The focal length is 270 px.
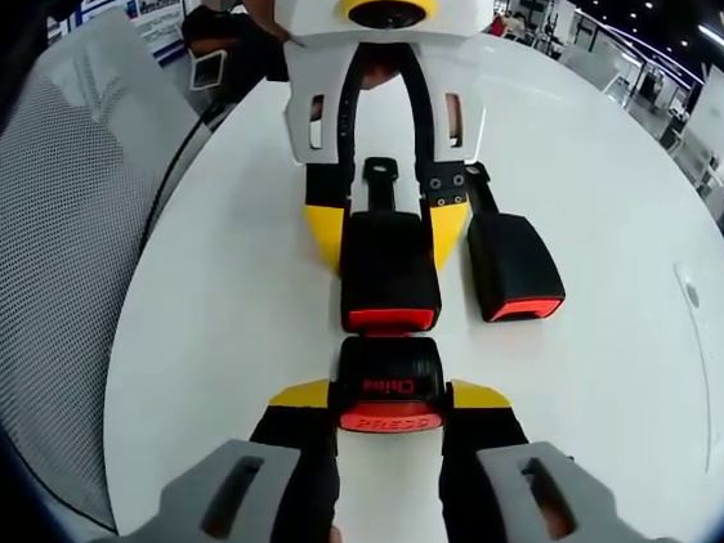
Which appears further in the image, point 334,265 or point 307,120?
point 334,265

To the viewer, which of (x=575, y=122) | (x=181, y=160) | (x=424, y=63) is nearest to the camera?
(x=424, y=63)

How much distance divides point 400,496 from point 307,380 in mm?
81

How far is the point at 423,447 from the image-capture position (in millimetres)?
118

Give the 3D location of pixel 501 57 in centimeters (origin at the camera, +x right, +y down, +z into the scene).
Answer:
(40.4, -64.3, 54.5)

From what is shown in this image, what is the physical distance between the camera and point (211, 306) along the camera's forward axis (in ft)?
0.522

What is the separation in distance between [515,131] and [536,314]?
0.263m

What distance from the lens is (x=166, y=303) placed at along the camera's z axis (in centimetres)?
15.9

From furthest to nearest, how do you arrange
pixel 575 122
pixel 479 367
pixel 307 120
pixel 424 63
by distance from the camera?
1. pixel 575 122
2. pixel 479 367
3. pixel 307 120
4. pixel 424 63

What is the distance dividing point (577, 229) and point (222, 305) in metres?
0.301

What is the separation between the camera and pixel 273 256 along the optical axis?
17.9 centimetres

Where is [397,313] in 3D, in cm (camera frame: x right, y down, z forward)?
(1.7, 2.0, 12.9)

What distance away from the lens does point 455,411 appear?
8.2 cm

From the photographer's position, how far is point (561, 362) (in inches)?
5.44

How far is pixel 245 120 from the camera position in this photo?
0.292 meters

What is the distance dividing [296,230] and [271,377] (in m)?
0.103

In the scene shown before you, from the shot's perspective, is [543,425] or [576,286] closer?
[543,425]

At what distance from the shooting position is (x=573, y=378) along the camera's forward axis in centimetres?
13.1

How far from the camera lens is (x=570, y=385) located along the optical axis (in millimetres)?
129

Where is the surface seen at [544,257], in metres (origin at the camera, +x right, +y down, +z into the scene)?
(0.111, -0.008, 0.140)

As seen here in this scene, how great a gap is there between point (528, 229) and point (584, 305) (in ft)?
0.274

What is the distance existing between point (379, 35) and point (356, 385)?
15.1 cm

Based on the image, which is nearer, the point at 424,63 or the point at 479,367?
the point at 424,63
